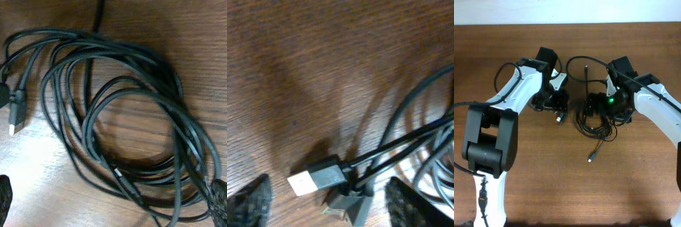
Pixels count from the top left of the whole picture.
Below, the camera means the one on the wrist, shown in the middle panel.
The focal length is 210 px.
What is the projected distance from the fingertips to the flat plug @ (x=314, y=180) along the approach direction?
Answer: 0.009 metres
